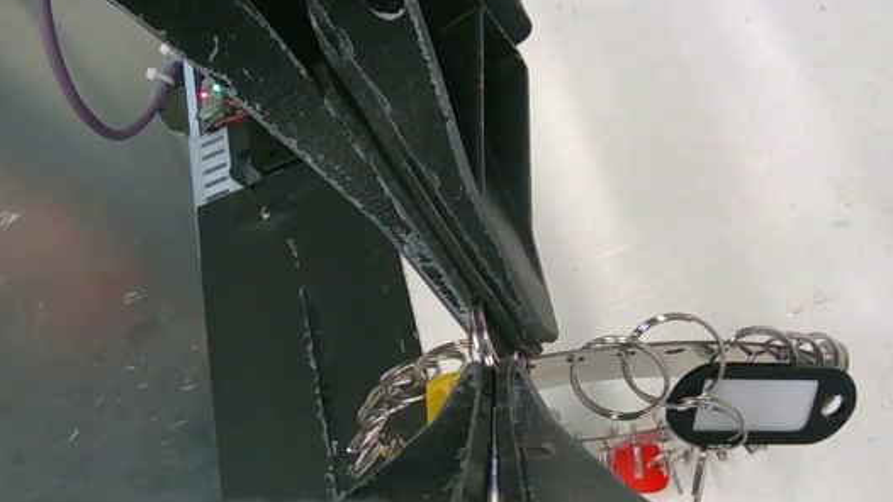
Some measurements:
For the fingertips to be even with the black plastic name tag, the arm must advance 0.7 centimetres.
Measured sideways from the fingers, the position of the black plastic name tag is 6.9 centimetres to the right.
